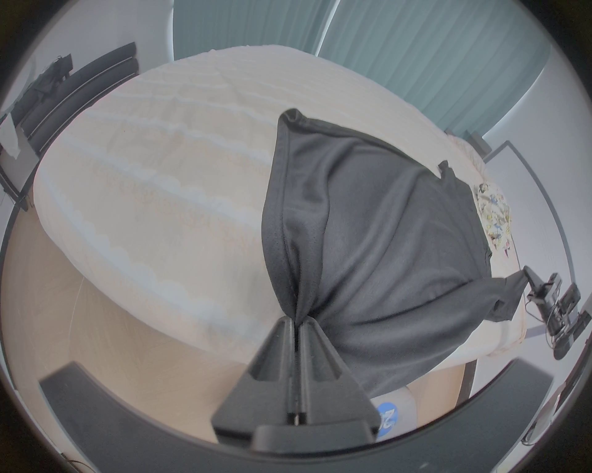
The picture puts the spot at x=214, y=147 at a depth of 14.9 centimeters.
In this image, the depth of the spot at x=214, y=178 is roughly 13.4 centimeters.
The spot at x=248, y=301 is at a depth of 10.5 centimeters.
